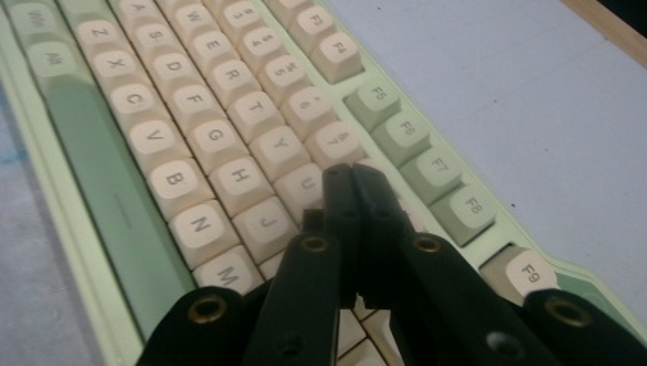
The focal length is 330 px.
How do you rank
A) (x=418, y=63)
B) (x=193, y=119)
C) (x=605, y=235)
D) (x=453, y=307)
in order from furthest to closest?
(x=418, y=63) → (x=605, y=235) → (x=193, y=119) → (x=453, y=307)

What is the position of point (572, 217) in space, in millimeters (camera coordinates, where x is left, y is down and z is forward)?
(-133, 18, 175)

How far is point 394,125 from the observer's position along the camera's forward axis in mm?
130

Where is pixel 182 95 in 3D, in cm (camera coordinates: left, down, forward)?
(5.3, -3.3, 12.6)

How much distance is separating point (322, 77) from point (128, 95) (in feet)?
0.25

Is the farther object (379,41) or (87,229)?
(379,41)

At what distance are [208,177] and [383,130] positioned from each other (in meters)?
0.07

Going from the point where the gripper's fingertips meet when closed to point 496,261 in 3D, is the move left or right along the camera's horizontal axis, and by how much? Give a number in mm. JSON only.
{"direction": "right", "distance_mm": 52}

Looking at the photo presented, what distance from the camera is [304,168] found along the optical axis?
0.12 m

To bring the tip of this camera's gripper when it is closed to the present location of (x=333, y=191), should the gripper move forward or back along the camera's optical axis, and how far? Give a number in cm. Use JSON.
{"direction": "back", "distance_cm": 2.4}

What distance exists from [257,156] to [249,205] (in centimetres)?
2.0

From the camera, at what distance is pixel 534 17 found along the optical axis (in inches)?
10.28

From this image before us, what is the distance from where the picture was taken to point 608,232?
6.87 inches

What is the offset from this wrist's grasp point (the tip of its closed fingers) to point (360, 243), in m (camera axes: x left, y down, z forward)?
(0.000, 0.008, -0.033)

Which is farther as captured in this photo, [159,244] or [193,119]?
[193,119]

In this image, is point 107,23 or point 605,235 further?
point 605,235

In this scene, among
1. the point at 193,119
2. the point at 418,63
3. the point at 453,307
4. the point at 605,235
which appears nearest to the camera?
the point at 453,307

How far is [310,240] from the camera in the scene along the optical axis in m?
0.07

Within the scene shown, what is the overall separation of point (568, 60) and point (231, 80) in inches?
9.78

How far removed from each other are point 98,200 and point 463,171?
0.13 meters

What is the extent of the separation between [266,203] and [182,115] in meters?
0.05

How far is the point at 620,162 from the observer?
0.20m

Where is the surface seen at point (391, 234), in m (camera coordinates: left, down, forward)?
(-0.016, 0.012, 0.076)

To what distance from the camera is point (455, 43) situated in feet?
0.74

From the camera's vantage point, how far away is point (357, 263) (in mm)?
80

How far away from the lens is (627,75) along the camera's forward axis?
24.8 centimetres

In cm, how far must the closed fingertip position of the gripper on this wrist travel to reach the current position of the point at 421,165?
3.3
